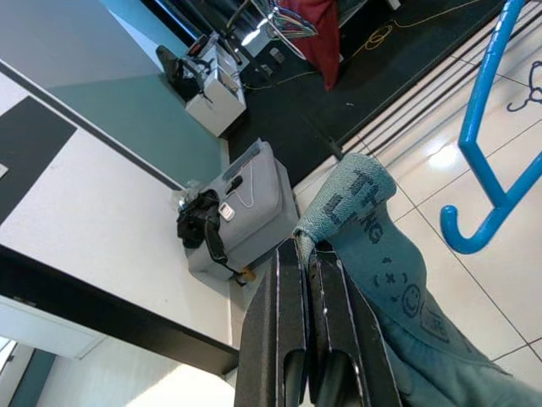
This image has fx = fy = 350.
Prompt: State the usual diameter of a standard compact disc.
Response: about 12 centimetres

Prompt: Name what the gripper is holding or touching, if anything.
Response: a grey-green printed cloth garment

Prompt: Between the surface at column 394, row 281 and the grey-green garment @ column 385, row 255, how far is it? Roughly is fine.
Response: 1 cm

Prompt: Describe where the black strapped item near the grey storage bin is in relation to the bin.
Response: The black strapped item is on top of the grey storage bin.

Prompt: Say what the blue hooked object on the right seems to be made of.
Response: It seems to be made of plastic.

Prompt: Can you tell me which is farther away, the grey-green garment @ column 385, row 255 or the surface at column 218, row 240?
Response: the surface at column 218, row 240

